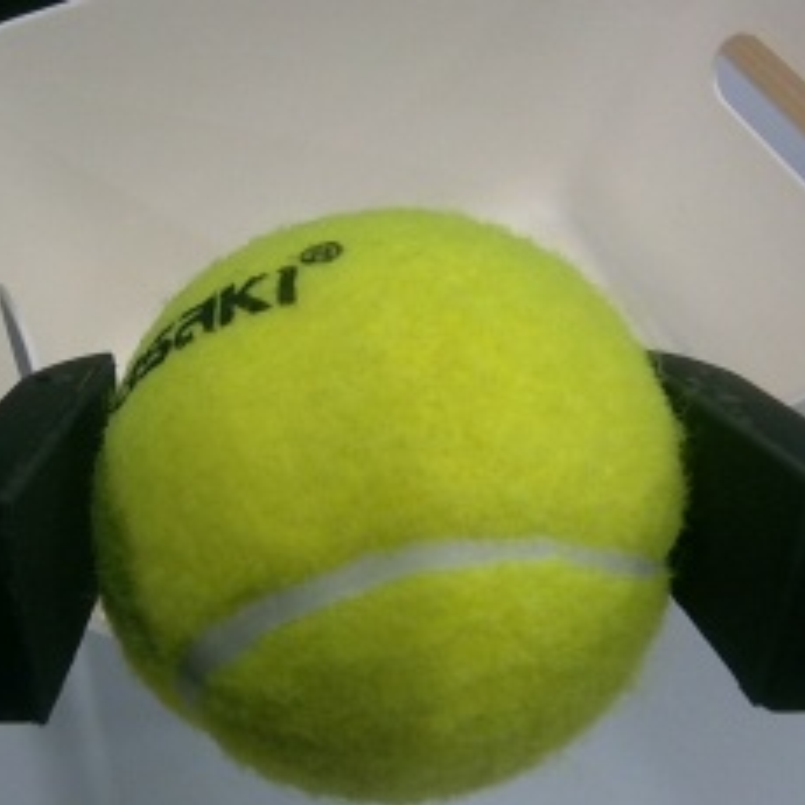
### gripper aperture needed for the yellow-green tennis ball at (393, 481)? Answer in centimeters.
6 cm.

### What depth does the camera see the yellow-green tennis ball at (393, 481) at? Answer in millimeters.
68 mm.

